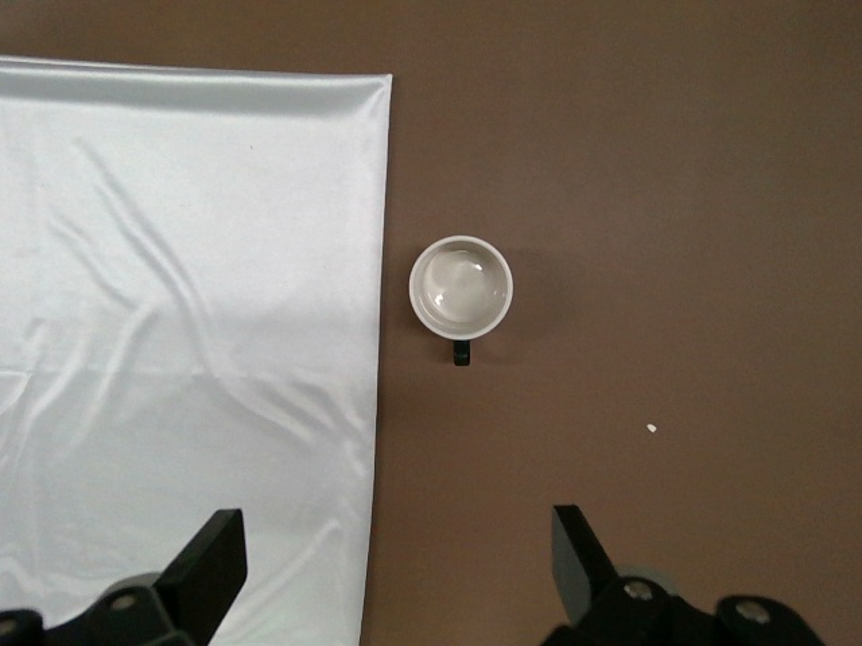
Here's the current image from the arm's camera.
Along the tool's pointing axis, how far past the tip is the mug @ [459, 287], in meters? Something like 0.404 meters.
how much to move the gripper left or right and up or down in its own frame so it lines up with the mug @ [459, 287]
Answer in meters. You'd move 0.042 meters right and 0.054 meters up.
